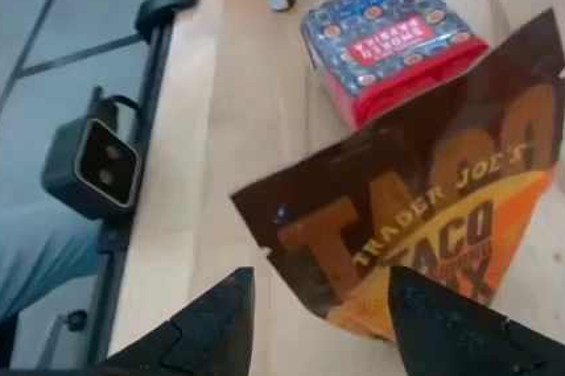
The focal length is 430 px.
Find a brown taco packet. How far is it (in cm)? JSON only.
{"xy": [423, 235], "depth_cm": 11.2}
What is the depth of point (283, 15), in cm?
31.4
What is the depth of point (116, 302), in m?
0.239
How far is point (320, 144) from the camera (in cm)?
24.5
